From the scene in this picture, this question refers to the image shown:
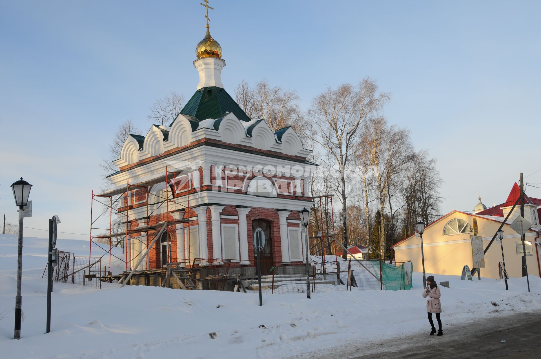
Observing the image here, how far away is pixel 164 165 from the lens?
65.4 feet

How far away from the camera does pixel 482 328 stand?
38.7 feet

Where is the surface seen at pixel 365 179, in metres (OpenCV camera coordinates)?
(6.59, 0.00, 33.28)

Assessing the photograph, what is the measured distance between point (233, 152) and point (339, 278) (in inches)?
266

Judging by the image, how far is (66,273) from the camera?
63.8 feet

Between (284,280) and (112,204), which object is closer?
(284,280)

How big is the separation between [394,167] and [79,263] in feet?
70.5

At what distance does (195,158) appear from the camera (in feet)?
62.3

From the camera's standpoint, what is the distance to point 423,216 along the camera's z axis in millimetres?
45594

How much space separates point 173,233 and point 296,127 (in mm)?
16080

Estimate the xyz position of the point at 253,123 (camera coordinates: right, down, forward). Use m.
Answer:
(-0.76, -2.45, 21.11)

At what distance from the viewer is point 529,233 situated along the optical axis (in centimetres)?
3103

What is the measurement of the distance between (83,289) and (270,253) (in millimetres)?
7630

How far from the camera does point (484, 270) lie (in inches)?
1270

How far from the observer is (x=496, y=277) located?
3108 centimetres

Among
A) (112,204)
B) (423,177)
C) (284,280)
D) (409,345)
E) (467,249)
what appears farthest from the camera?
(423,177)

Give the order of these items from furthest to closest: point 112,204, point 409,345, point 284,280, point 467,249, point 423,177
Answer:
point 423,177 > point 467,249 > point 112,204 > point 284,280 > point 409,345

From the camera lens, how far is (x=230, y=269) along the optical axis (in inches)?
722

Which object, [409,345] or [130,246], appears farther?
[130,246]

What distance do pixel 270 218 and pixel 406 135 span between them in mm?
17681

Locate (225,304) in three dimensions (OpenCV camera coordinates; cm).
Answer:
(-118, 331, 1269)

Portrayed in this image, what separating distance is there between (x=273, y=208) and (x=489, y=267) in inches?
733

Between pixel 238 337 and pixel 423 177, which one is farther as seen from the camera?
pixel 423 177
